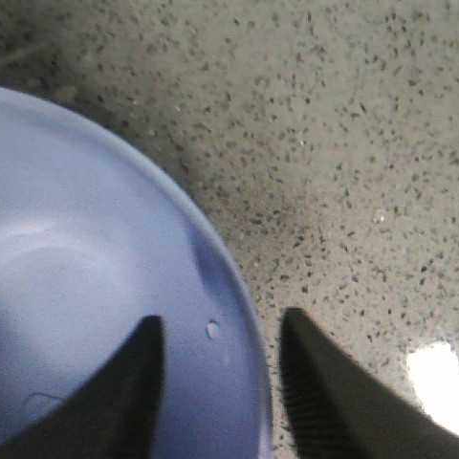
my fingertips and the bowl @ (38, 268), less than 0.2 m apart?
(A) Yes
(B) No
A

